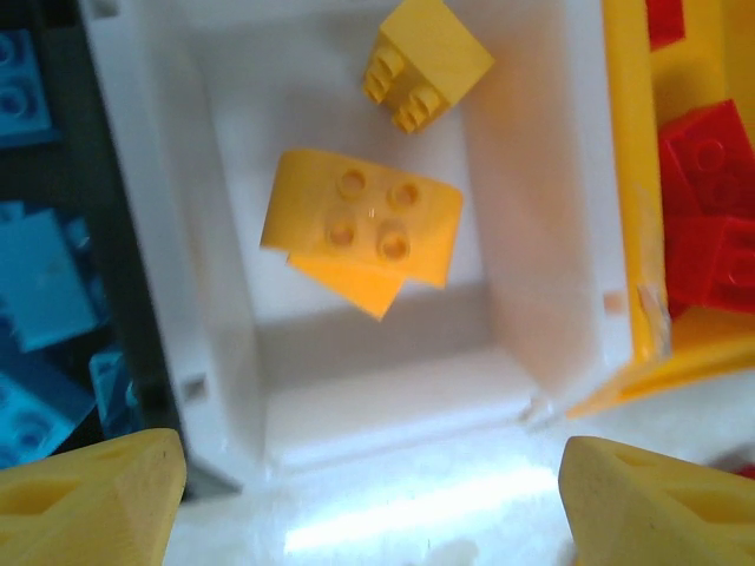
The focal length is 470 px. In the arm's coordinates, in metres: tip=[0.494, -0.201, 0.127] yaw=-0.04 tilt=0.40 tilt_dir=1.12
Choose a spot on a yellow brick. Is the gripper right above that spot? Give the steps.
Yellow brick: at (426, 64)
Spot straight below the gripper: (331, 348)
Offset right in the picture ≈ 0.024 m
Offset up in the picture ≈ 0.097 m
Picture right, in the arm's axes = (cos(yaw), sin(yaw)) = (cos(-0.04), sin(-0.04)) = (0.999, -0.040)
Picture up, in the arm's axes = (-sin(yaw), cos(yaw)) = (0.040, 0.999)
Move = offset right × picture right + offset up × picture up = 0.024 × (0.999, -0.040) + 0.097 × (0.040, 0.999) = (0.028, 0.096) m
Goal = tip + move = (0.494, -0.201) + (0.028, 0.096) = (0.522, -0.105) m
Distance to move = √(0.028² + 0.096²) = 0.100 m
Lined up (within 0.02 m)? 0.100 ≥ 0.02, so no
